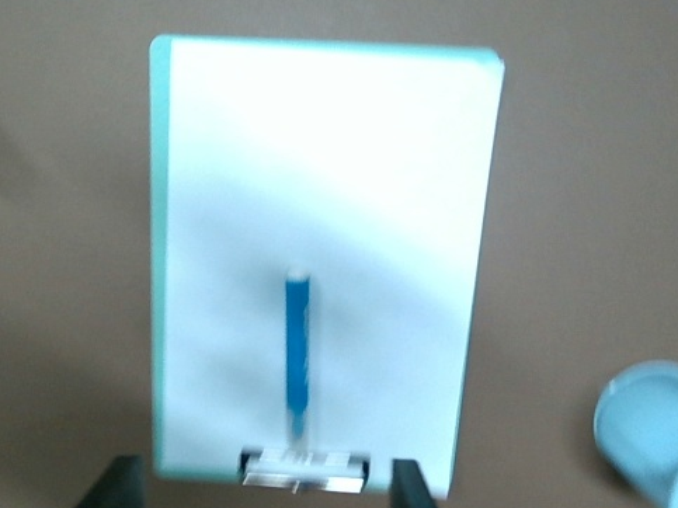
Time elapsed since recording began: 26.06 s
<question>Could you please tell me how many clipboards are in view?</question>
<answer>There is one clipboard in view.</answer>
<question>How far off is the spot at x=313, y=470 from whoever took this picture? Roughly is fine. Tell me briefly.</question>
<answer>The spot at x=313, y=470 lies at roughly 39 cm from the camera.</answer>
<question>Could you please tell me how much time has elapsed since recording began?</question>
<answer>26.06 seconds</answer>
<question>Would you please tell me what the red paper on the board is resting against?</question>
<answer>The paper is white, not red.</answer>
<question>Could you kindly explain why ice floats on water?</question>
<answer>Ice floats because it is less dense than liquid water.</answer>
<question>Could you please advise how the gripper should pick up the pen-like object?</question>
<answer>Grasp it gently around its middle.</answer>
